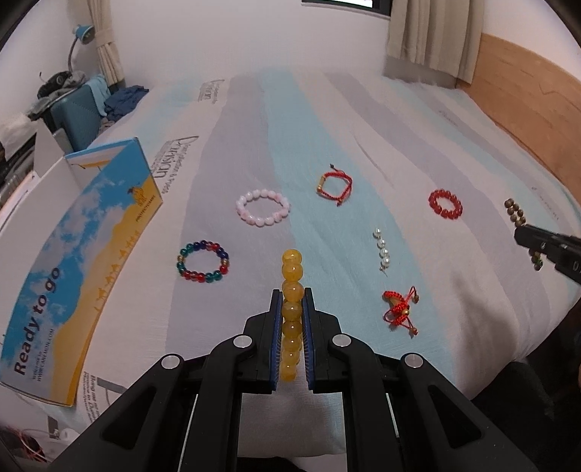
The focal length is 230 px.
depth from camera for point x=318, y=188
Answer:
34.6 cm.
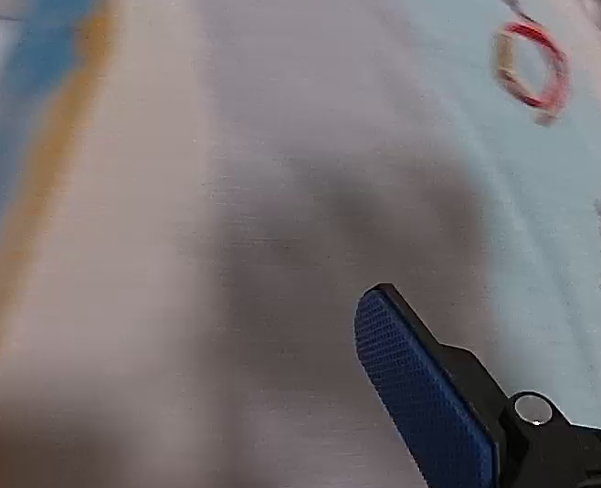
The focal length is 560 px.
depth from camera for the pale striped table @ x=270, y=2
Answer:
32.6 cm.
